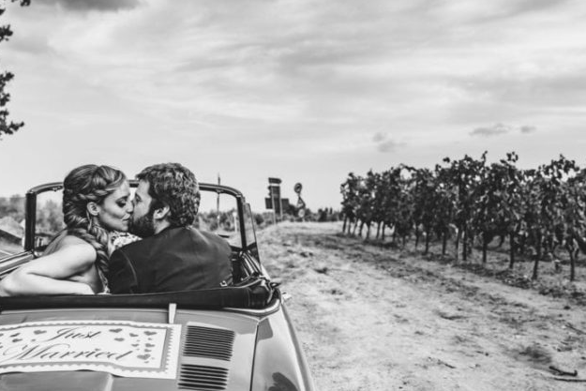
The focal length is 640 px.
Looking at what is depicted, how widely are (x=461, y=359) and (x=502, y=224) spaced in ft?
38.1

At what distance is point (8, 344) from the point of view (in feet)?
7.94

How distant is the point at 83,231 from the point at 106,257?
0.56 feet

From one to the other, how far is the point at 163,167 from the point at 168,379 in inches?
59.3

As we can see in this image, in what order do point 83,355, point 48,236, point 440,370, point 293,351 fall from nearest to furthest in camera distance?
point 83,355
point 293,351
point 48,236
point 440,370

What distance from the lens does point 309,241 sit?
29261 millimetres

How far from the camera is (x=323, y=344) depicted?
790cm

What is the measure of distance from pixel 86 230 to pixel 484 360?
544 centimetres

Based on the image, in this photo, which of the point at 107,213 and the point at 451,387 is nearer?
the point at 107,213

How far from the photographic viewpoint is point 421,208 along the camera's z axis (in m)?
24.8

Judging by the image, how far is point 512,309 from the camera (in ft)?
35.7

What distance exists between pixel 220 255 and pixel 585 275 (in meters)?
14.7

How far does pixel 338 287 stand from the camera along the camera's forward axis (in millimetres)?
13098

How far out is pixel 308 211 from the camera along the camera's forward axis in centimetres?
6363

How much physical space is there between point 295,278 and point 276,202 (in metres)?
37.4

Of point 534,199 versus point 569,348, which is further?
point 534,199

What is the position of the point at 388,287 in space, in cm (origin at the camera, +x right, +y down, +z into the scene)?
(205, 196, 1361)

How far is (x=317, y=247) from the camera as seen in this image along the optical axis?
2586 centimetres

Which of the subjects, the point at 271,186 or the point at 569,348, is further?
the point at 271,186

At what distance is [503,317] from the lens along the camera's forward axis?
1014 cm

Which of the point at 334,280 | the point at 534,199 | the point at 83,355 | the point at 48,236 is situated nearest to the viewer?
the point at 83,355

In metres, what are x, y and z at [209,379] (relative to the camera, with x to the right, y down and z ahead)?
(-0.29, 0.65, 2.32)

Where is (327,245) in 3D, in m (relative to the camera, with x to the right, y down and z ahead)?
(1.51, 2.13, 27.55)
